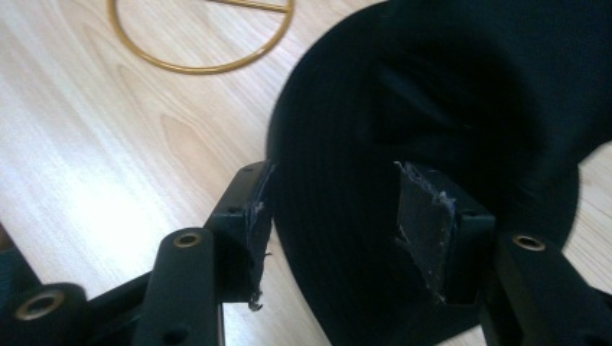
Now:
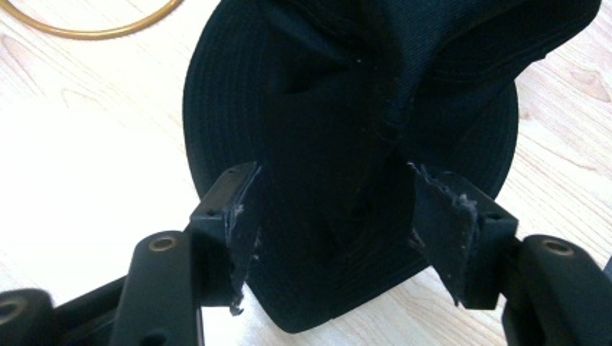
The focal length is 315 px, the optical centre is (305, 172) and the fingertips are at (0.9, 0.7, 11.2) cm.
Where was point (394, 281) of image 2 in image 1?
[456, 331]
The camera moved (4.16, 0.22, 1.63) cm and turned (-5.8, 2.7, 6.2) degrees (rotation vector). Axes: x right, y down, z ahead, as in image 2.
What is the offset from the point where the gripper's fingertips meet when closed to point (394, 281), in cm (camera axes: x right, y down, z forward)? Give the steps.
Same point in image 1: (456, 331)
Lens distortion: small
With the camera's turn undone = (456, 331) rotated by (5.8, -2.7, -6.2) degrees = (446, 275)
Disparity in x = 446 - 394 = 52 px
Pixels from centre = 446 - 305 = 141 px
Depth = (focal length · move right - pixels from centre · move ahead) / disparity = (315 · 4.16 - 141 · 1.63) / 52 = (1310.4 - 229.83) / 52 = 1080.57 / 52 = 20.8 cm
Right of the camera = (x - centre x) · depth / focal length = (394 - 305) · 20.8 / 315 = 5.9 cm
Down from the camera = (y - centre y) · depth / focal length = (281 - 172) · 20.8 / 315 = 7.2 cm
From the fingertips = (right, down, depth) - fingertips = (5.9, 7.2, 20.8) - (0.9, 0.7, 11.2) = (5.0, 6.5, 9.6) cm
Would closing now pinch that exact spot? no
